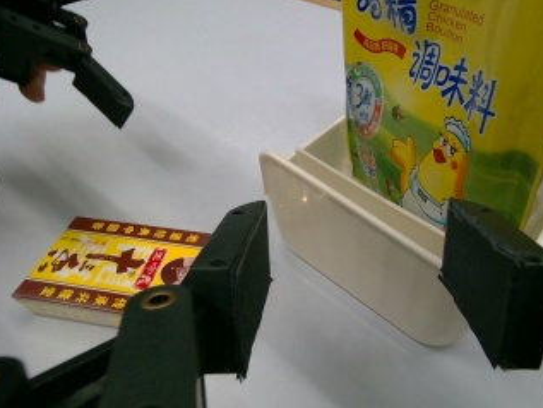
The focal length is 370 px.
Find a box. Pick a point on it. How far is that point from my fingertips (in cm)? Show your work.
Where the fingertips would meet: at (356, 224), depth ≈ 11.2 cm
Box: at (112, 258), depth ≈ 22.0 cm
Forward = object depth - fingertip depth = 22.0 - 11.2 = 10.8 cm
Right of the fingertips ≈ -13.6 cm
Down from the fingertips ≈ 2.7 cm
Distance = √(forward² + right² + down²) = √(10.8² + (-13.6)² + 2.7²) = 17.6 cm
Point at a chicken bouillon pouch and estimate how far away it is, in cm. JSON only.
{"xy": [461, 62], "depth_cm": 13.8}
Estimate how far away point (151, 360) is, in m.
0.052
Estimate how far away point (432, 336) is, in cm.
18.6
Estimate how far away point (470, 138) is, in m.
0.141
